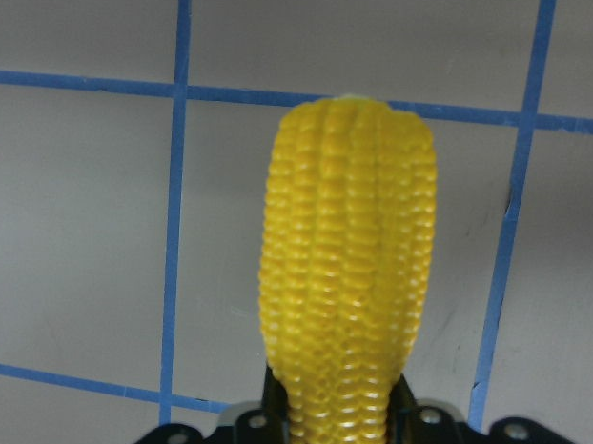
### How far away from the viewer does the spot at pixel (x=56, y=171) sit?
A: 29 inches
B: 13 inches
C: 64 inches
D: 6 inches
B

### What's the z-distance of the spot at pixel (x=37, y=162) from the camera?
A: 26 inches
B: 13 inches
B

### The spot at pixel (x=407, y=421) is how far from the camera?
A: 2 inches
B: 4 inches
B

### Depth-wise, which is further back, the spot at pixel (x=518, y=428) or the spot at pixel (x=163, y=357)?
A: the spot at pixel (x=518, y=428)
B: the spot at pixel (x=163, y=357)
B

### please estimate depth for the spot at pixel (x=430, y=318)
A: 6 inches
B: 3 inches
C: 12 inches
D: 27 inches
C

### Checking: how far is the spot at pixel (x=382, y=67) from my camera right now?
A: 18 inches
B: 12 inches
B

